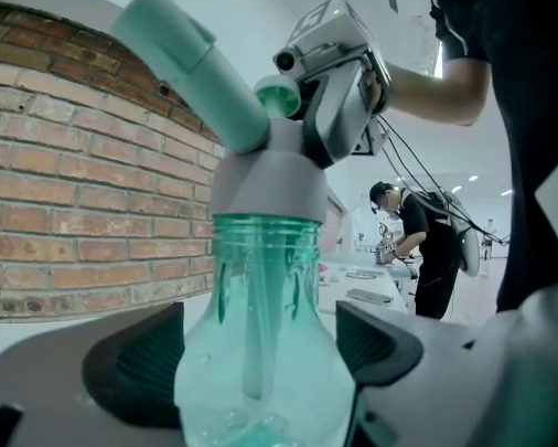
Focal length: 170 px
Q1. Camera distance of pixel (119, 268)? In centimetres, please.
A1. Estimated at 27.9 cm.

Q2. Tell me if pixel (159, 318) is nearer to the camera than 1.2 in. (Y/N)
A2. N

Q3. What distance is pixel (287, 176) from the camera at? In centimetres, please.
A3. Somewhere near 7.6 cm.

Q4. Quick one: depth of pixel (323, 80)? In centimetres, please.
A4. The camera is 8.9 cm from pixel (323, 80).

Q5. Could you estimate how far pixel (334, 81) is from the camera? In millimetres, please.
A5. It's about 80 mm away.

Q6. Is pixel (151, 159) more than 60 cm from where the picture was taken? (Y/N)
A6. N

